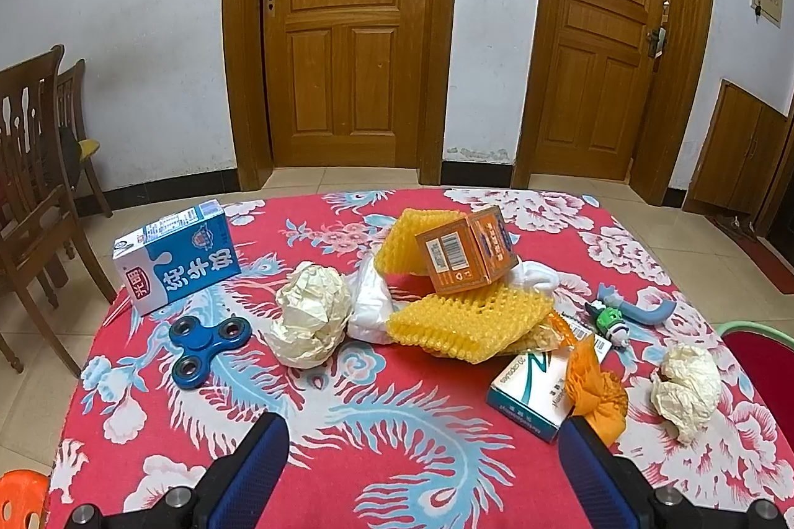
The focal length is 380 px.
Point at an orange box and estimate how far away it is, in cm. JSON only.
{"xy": [469, 252], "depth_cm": 22.8}
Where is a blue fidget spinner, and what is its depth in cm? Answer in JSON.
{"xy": [200, 342], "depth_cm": 24.3}
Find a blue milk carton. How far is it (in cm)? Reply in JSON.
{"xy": [180, 255], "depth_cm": 27.1}
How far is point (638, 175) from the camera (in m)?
1.97
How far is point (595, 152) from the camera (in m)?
1.95
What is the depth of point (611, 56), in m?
1.54
